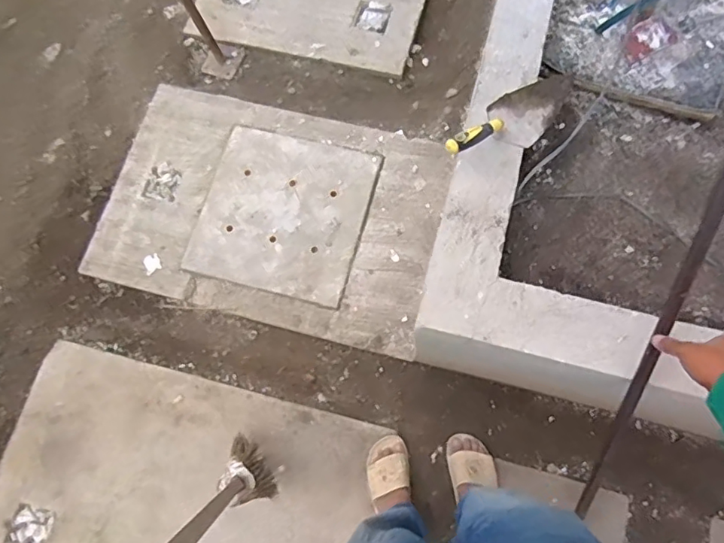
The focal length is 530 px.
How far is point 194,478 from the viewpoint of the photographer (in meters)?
1.47

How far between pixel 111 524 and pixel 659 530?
4.625ft

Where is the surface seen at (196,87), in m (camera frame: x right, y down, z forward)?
(-0.538, -0.600, 1.740)

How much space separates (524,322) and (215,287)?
97.5 centimetres

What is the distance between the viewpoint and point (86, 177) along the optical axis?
5.566 feet

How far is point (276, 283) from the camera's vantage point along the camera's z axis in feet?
5.09

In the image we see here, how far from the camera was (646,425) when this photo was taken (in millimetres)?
1355

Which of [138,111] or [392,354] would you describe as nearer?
[392,354]

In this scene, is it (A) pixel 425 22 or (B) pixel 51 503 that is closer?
(B) pixel 51 503

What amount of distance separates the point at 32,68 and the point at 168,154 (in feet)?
1.93

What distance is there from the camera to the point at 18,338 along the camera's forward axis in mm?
1590

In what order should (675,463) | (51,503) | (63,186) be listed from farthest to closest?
(63,186) > (51,503) > (675,463)

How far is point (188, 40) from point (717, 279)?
1.69 meters

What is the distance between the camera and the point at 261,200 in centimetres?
160.9

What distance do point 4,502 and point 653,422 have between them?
171.0 cm

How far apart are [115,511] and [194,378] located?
383 millimetres

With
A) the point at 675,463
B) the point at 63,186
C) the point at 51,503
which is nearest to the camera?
the point at 675,463

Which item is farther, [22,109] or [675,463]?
[22,109]

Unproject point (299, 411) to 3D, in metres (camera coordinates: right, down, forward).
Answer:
(-0.170, 0.384, 1.482)

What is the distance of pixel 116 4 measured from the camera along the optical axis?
181.5 centimetres

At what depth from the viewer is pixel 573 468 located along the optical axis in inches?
54.12

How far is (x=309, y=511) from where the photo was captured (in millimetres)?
1447

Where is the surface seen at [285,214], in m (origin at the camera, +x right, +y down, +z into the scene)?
(-0.225, -0.170, 1.591)
